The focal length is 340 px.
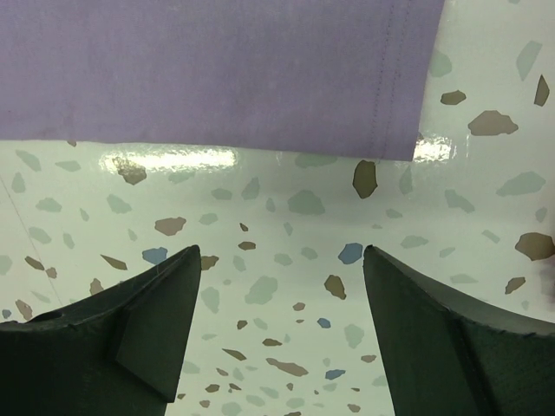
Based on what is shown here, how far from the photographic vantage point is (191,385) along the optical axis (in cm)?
27.1

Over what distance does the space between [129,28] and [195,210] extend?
0.311 ft

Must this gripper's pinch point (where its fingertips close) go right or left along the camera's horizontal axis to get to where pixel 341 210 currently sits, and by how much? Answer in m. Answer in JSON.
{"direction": "right", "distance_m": 0.032}

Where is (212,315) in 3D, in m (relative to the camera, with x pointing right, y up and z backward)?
(-0.049, -0.070, -0.232)

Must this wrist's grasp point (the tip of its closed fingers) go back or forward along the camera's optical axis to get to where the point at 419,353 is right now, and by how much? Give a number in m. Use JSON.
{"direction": "back", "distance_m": 0.061}

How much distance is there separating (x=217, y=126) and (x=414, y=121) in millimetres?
95

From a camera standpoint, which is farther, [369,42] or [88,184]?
[88,184]

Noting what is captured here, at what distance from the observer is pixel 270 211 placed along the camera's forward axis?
0.190 meters

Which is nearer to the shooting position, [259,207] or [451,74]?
[451,74]

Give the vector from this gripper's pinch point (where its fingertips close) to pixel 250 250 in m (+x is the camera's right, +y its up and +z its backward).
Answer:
(-0.019, -0.004, -0.054)

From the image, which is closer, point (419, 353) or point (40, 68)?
point (419, 353)

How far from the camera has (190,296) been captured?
0.438 ft

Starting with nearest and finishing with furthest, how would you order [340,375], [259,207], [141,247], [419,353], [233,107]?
[419,353]
[233,107]
[259,207]
[141,247]
[340,375]

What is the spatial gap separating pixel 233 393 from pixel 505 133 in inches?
10.04

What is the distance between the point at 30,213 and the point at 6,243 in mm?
37

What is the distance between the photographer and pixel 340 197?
181mm

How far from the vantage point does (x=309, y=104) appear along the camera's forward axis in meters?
0.161

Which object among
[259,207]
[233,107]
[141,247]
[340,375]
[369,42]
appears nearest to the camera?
[369,42]

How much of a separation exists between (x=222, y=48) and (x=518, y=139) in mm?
142

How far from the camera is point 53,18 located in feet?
0.518

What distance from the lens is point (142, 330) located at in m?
0.089

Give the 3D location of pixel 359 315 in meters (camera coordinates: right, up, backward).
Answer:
(0.047, -0.065, -0.215)

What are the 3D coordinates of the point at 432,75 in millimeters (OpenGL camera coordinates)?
(65, 60, -148)

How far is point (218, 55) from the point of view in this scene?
156 mm

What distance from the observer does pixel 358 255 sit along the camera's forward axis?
0.641ft

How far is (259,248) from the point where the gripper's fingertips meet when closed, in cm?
5.4

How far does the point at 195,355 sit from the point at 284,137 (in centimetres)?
18.0
